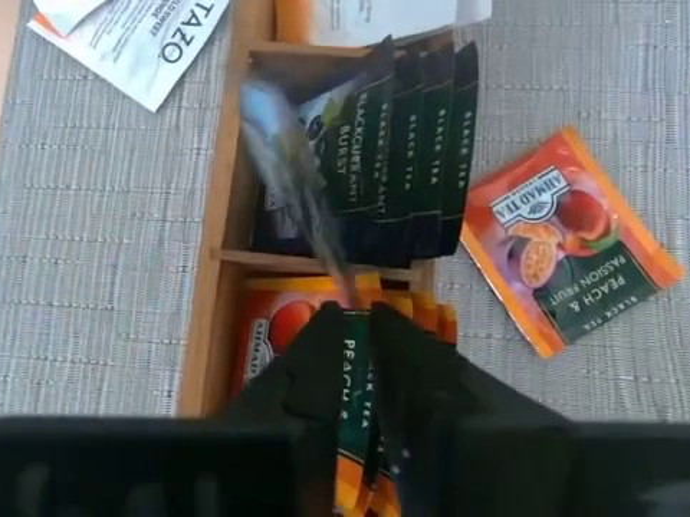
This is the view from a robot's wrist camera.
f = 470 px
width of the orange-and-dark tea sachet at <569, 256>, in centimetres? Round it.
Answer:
It measures about 7 cm.
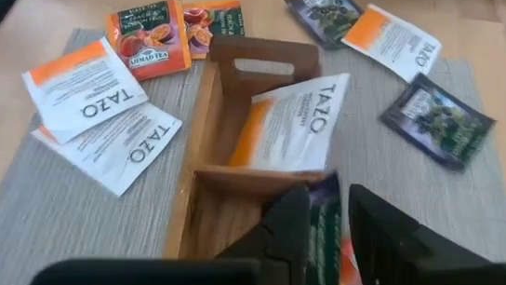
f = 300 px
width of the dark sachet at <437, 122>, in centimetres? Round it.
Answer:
It measures about 8 cm.
